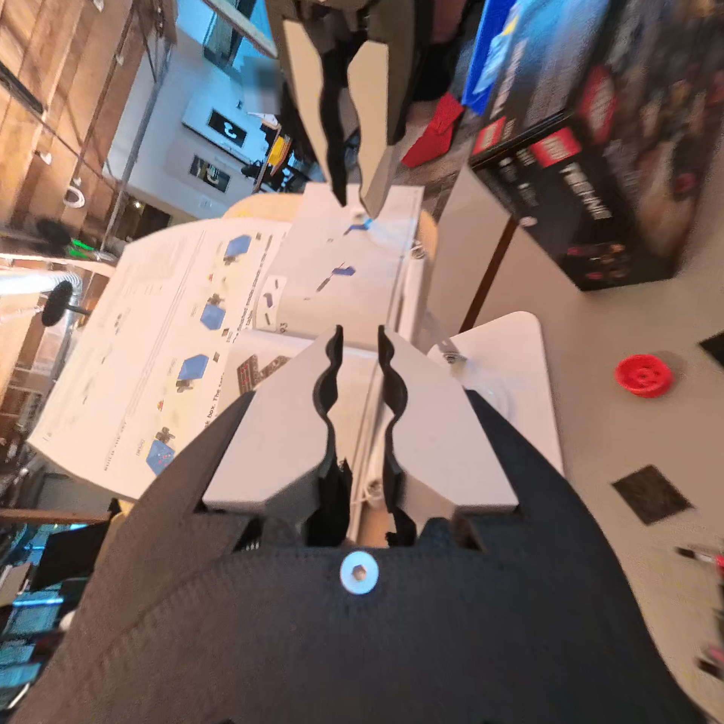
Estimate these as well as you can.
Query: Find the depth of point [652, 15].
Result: 17.6 centimetres or so.
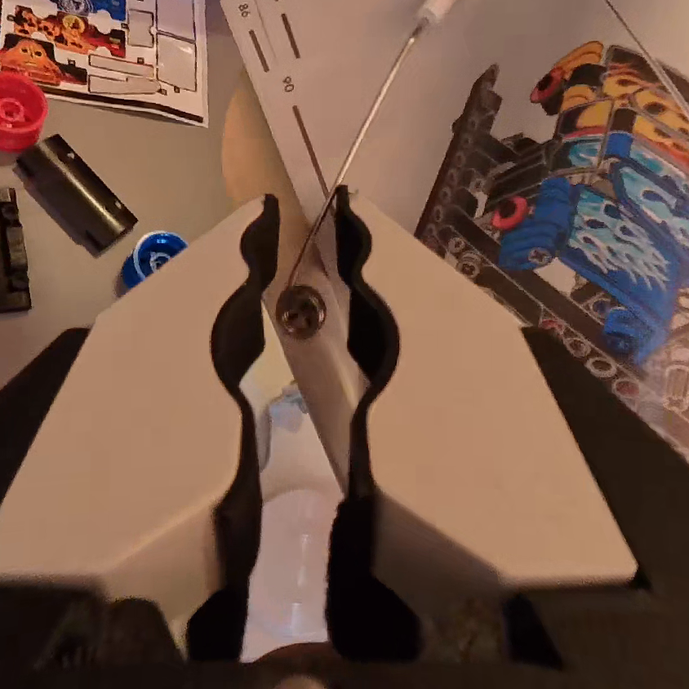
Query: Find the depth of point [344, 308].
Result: 14.7 centimetres or so.
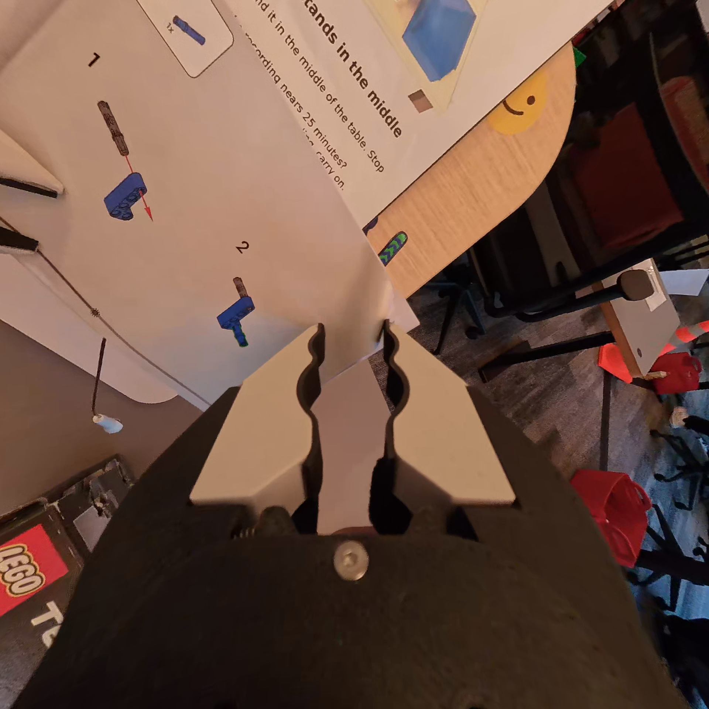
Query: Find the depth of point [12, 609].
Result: 9.7 centimetres or so.
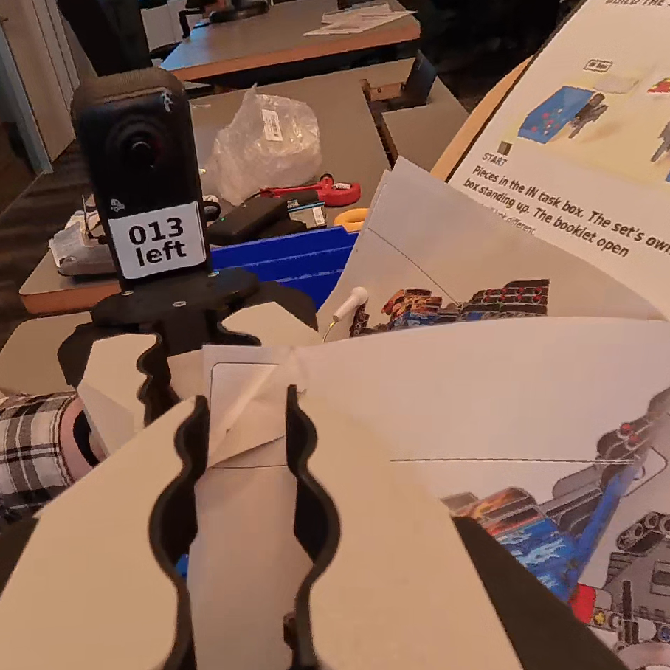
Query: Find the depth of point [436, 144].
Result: 121.2 centimetres or so.
